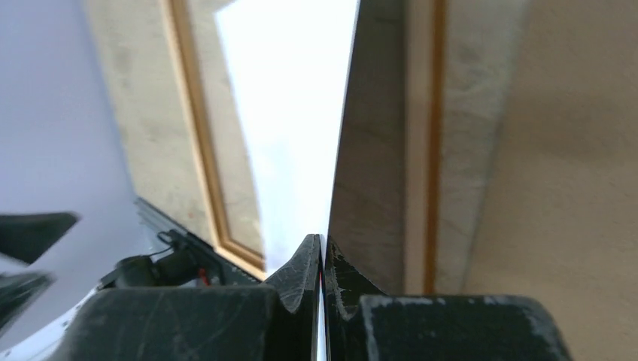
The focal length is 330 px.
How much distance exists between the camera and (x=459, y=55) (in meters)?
0.191

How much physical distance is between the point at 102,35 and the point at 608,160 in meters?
0.743

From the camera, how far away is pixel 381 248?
0.284 metres

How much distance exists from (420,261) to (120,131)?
72.0 centimetres

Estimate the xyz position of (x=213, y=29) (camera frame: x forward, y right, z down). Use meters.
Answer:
(0.349, -0.120, -0.167)

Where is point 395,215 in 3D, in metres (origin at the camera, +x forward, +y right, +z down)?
(0.262, 0.056, 0.024)

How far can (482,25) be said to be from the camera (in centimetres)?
17.8

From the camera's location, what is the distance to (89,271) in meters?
0.754

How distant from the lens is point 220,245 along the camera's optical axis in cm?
48.7

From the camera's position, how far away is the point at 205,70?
15.22 inches

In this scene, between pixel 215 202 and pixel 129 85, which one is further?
pixel 129 85

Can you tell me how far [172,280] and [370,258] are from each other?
42.2cm

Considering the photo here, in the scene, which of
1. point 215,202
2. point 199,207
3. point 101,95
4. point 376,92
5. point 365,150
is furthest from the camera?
point 101,95

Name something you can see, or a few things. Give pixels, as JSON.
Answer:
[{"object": "sheet", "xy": [300, 113]}]

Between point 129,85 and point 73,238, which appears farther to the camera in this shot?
point 73,238

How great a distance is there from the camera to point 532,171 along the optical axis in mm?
183

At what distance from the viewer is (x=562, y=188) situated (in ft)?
0.578

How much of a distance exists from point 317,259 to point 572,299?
17.4 cm
